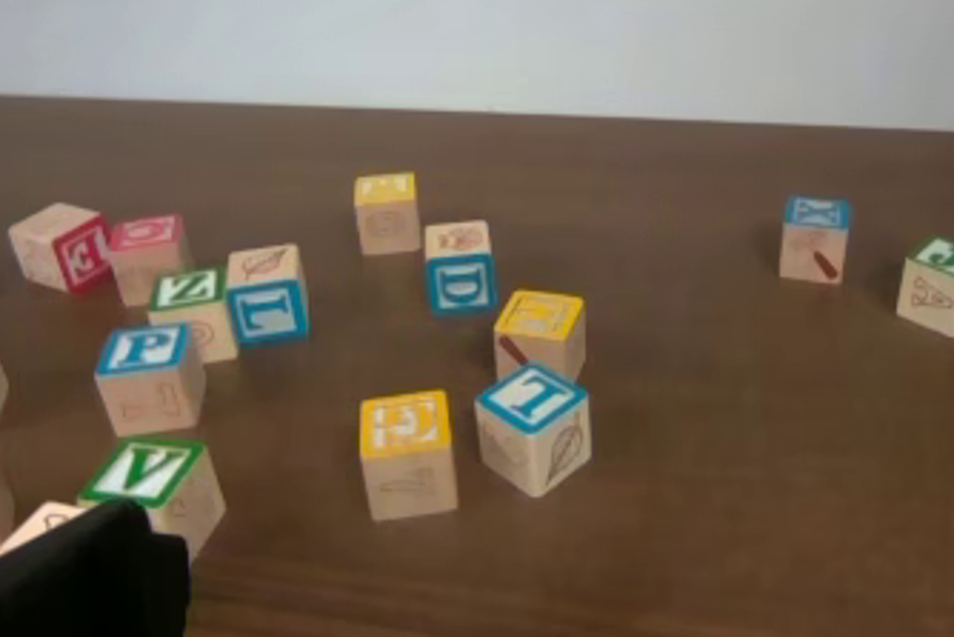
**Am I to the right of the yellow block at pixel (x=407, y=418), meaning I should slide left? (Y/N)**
Y

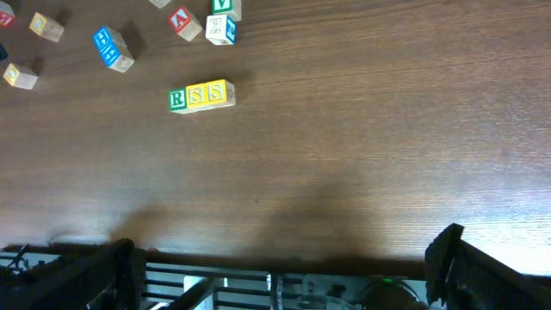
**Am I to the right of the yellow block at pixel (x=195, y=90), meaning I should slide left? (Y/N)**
Y

